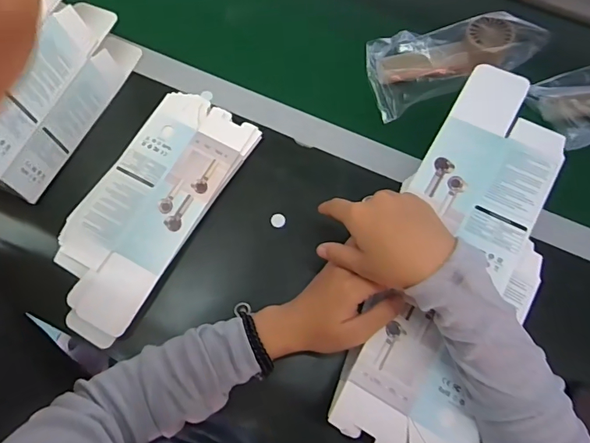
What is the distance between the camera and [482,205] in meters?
0.425

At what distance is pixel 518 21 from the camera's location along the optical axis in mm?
528

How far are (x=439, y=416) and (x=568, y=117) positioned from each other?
373 millimetres

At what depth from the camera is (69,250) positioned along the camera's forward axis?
0.469 m

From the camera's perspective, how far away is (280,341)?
405 millimetres

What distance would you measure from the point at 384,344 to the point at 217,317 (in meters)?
0.175

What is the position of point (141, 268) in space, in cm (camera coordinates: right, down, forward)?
(-16.0, 4.9, 46.2)

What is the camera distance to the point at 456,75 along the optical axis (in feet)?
1.820

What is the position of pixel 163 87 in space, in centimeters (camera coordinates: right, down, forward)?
(-16.6, -16.8, 55.9)

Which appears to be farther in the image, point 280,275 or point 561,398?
point 280,275

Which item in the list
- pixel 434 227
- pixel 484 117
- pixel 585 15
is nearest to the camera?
pixel 434 227

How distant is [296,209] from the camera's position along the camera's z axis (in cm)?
49.7

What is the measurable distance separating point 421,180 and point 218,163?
21.9 cm

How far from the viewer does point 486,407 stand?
1.129 feet

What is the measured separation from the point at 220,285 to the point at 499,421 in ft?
0.926

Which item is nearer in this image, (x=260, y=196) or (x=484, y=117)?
(x=484, y=117)

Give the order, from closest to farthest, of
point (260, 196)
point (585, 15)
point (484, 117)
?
point (484, 117) < point (260, 196) < point (585, 15)

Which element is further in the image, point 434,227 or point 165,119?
point 165,119

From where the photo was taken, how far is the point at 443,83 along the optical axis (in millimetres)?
563

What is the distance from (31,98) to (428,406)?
18.71 inches

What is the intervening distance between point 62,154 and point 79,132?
33 millimetres

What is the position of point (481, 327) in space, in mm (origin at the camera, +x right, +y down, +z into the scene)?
(130, 74, 315)

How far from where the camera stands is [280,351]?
0.403 metres
